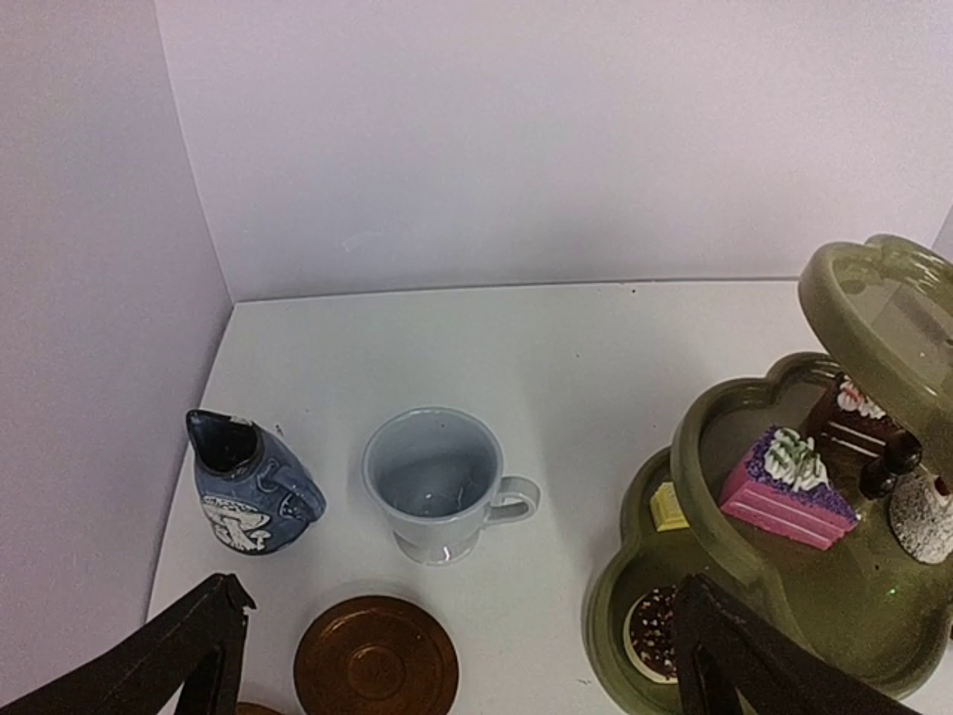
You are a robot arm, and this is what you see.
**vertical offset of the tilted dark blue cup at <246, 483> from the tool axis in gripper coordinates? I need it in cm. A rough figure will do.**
Down by 13 cm.

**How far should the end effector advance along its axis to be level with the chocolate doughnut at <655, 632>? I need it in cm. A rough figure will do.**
~11 cm.

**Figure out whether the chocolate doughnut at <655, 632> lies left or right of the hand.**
Right.

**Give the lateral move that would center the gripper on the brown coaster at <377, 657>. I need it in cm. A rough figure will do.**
Left by 6 cm.

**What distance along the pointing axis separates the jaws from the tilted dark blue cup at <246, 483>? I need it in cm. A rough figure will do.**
~18 cm.

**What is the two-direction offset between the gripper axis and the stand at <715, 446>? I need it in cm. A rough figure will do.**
Right by 14 cm and down by 7 cm.

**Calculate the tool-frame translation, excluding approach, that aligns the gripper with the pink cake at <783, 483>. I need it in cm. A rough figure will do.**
Right by 15 cm and down by 6 cm.

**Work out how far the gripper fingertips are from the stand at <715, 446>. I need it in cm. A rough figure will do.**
~22 cm.

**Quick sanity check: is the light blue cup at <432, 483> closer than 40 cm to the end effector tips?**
Yes.

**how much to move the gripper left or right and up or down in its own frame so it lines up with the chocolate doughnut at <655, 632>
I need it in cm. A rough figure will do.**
Right by 13 cm and down by 20 cm.

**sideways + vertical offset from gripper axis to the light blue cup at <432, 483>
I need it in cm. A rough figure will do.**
Left by 2 cm and down by 15 cm.

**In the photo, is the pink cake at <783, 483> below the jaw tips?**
No.

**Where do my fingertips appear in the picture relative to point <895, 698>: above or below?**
Above.

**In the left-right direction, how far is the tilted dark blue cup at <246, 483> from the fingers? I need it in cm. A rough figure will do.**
Left by 15 cm.

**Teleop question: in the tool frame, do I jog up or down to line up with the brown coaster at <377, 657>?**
Down.

